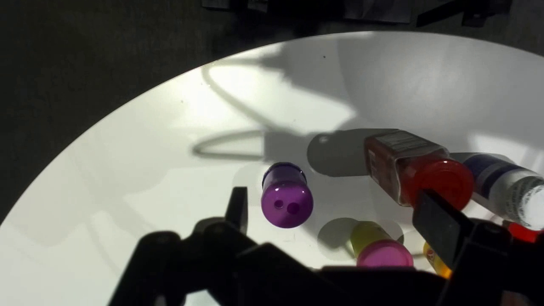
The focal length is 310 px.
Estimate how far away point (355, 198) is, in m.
0.326
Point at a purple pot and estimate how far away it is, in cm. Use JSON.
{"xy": [286, 199], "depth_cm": 25.0}
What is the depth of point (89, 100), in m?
1.185
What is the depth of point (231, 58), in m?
0.289
